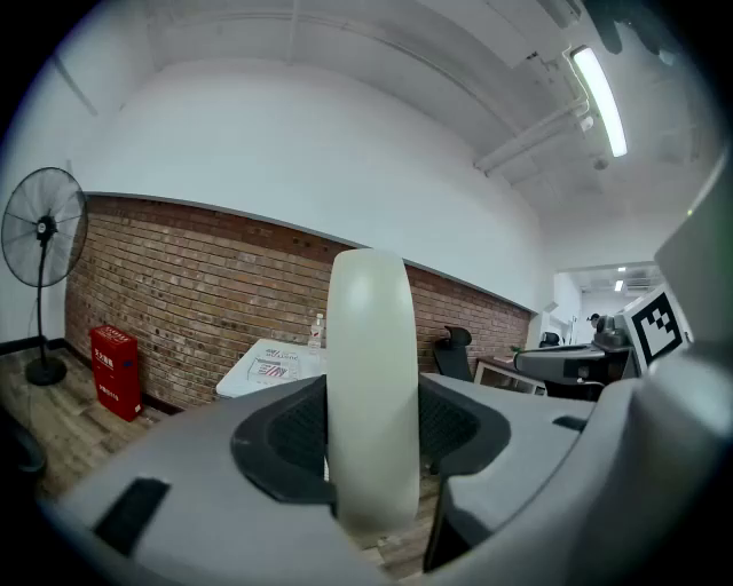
distance camera to the telephone handset at <372, 390> ... 71 millimetres.
distance camera to the surface at <223, 292> ... 858 millimetres.
distance camera to the surface at <383, 187> ... 1071 millimetres.
